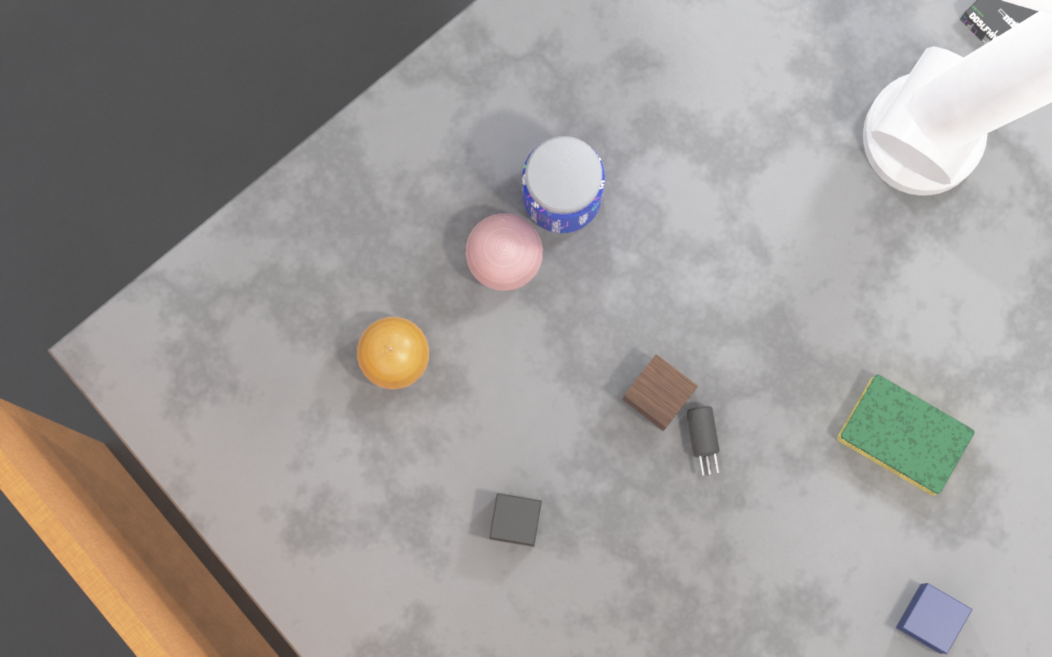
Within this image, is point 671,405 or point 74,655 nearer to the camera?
point 671,405

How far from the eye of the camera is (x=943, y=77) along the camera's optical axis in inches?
84.32

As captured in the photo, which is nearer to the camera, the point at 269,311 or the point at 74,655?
the point at 269,311

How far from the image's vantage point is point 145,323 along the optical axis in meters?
2.350

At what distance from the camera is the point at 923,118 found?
220.1cm

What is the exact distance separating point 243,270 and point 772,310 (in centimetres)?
46.4

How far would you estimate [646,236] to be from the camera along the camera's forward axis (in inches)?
92.81

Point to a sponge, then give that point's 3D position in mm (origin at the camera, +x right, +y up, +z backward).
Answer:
[906,435], at (325, -92, -2303)

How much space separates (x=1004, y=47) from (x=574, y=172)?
1.436ft

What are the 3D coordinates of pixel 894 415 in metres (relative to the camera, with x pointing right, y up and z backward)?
(0.316, -0.075, -2.305)

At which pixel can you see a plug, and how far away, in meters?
(703, 435), 2.306 meters

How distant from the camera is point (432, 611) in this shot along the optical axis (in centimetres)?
232.1

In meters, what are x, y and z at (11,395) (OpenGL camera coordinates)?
(-0.578, -0.075, -3.023)

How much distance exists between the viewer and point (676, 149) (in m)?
2.366

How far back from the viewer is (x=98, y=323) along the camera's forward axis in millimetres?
2350

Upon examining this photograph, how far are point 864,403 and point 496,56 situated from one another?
445mm

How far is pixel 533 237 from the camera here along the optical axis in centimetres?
230.4

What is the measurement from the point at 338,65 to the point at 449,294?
77.5 centimetres
